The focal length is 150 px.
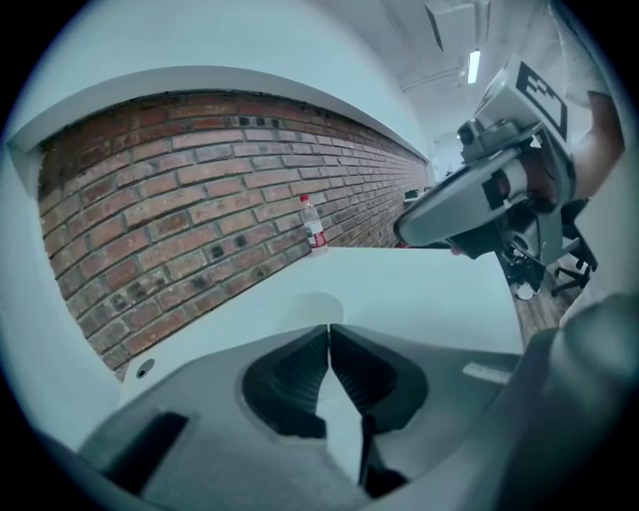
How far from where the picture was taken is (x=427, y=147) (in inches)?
105.20

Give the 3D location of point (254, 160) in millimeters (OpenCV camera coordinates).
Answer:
(-226, -322, 437)

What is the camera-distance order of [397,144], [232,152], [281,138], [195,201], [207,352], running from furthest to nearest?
[397,144], [281,138], [232,152], [195,201], [207,352]

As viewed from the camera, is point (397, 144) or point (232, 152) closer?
point (232, 152)

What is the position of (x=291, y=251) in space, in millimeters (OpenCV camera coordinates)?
(-112, -15, 558)

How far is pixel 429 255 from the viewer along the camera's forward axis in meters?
0.340

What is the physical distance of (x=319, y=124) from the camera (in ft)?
2.059

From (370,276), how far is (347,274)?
62mm

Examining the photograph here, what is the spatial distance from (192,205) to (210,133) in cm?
24.0

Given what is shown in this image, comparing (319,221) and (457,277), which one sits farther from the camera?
(319,221)

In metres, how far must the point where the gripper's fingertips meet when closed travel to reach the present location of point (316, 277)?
0.302

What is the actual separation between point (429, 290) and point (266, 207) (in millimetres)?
512

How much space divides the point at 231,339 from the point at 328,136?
930 millimetres

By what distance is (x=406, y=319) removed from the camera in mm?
206

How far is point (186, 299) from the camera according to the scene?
322 mm

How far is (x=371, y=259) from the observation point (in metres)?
0.414

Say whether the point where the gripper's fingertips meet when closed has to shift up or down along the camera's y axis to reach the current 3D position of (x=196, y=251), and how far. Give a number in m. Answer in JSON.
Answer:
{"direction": "up", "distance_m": 0.064}

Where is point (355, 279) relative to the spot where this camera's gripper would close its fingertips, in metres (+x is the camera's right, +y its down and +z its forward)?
(0.075, 0.006, 0.241)

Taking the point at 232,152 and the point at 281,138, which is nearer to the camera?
the point at 232,152

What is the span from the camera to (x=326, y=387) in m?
0.140

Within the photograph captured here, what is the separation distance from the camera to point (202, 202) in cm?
34.5

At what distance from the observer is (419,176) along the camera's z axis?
228.2cm

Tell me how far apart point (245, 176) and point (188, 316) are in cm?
45.7

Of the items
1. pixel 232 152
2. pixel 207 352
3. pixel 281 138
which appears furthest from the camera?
pixel 281 138

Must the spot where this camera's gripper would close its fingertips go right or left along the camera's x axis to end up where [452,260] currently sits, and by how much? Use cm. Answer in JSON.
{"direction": "right", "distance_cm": 30.1}

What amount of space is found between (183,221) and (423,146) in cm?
359.5

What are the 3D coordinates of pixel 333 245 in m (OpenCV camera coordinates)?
(0.063, -0.048, 0.719)
